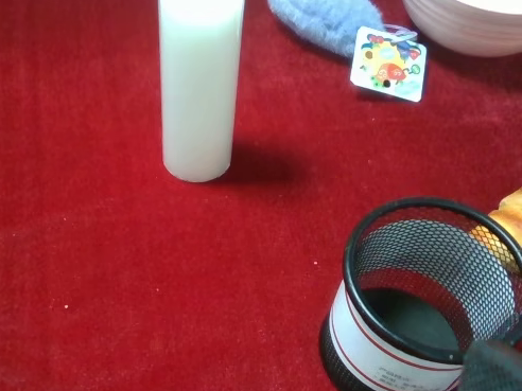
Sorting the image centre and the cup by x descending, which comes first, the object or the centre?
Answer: the object
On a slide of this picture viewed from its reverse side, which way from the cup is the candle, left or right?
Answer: right
